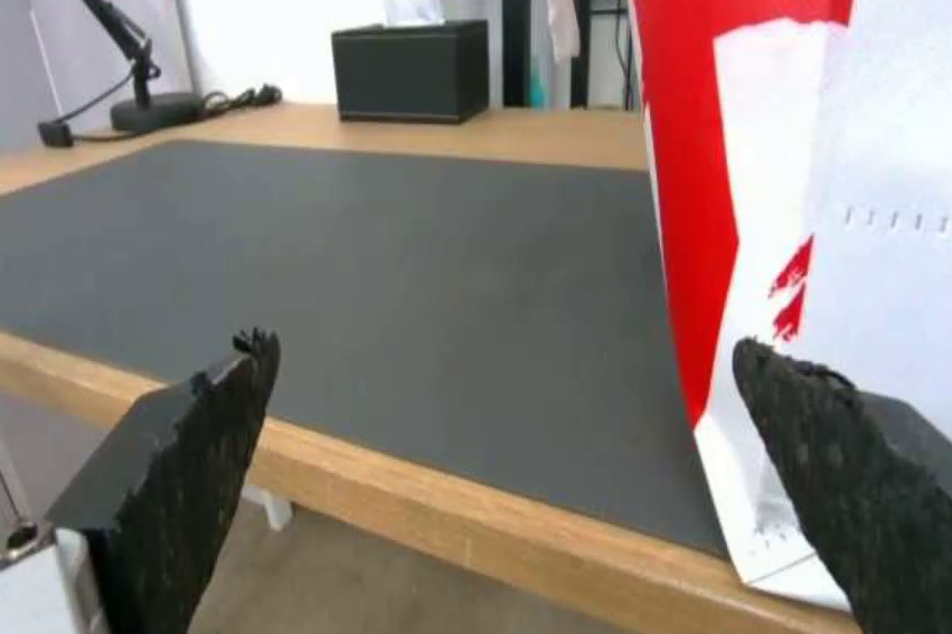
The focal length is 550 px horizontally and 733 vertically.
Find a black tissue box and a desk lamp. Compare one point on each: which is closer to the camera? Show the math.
Black tissue box: pixel (411, 71), depth ≈ 76.1 cm
Desk lamp: pixel (141, 83), depth ≈ 89.1 cm
Comparison: 76.1 < 89.1
Answer: black tissue box
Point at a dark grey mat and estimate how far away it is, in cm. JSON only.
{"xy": [348, 263], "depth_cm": 44.1}
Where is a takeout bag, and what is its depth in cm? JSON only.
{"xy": [873, 173], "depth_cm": 16.3}
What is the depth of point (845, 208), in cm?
16.9
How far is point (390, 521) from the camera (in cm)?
27.6
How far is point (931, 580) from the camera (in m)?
0.079
